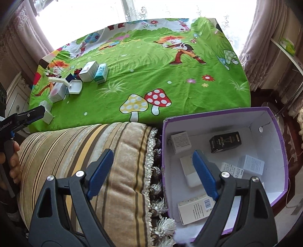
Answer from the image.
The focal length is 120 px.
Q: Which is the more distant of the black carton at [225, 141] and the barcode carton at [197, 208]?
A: the black carton
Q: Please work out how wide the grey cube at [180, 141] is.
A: 43 mm
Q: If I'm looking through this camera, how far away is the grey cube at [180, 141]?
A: 265 mm
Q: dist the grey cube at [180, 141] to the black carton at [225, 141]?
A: 120 mm
